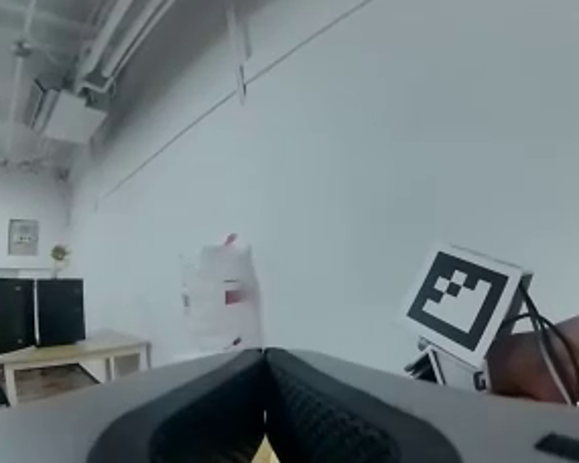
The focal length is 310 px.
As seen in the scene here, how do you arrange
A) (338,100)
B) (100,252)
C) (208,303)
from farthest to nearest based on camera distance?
(100,252), (208,303), (338,100)

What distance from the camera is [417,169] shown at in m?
0.93

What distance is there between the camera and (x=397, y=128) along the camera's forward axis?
38.01 inches

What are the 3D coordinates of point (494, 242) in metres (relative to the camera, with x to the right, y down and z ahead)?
(0.570, 0.039, 0.780)

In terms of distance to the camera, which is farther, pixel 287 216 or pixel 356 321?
pixel 287 216

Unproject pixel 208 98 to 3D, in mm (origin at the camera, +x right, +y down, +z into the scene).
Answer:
(-480, -796, 1679)

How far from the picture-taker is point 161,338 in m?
1.94

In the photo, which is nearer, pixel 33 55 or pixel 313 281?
pixel 313 281

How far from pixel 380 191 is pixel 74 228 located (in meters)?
4.47

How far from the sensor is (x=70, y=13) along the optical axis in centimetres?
192.6

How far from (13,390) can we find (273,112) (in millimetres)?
2181

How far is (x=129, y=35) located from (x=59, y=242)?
3.99 m

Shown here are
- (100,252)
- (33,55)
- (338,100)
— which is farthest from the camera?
(100,252)

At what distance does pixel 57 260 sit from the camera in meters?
2.06

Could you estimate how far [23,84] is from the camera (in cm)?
228.8

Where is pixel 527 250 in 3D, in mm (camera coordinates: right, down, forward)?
(636, 62, 723)

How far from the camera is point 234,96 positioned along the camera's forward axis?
1.52m

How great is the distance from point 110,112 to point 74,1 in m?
1.35

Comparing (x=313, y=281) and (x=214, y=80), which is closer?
(x=313, y=281)

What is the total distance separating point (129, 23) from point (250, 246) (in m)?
1.75

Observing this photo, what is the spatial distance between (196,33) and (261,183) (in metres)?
1.37

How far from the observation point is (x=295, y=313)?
1.22 meters

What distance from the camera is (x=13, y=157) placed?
3439mm
